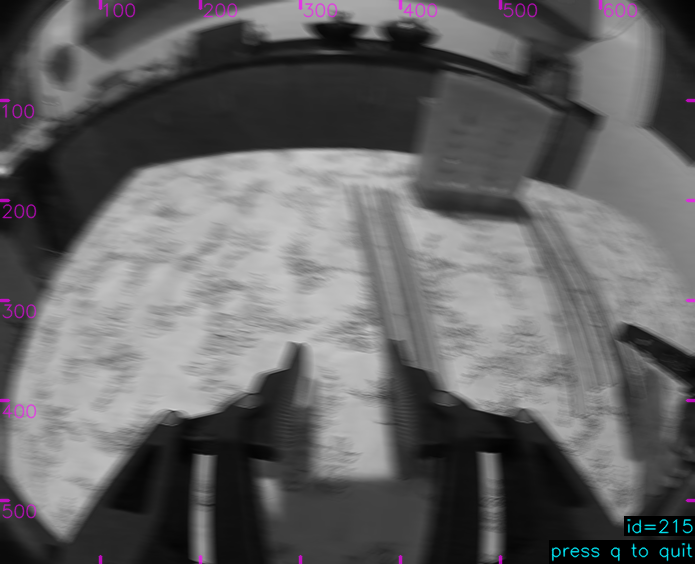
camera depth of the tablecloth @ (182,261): 8.1 inches
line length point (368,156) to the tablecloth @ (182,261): 10.7 inches
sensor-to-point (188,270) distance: 7.9 inches
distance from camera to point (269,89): 41.4 inches
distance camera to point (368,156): 13.6 inches
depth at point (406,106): 45.2 inches
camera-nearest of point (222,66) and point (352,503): point (352,503)
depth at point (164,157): 49.9 inches
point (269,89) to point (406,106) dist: 27.8 inches
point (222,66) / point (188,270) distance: 54.4 inches
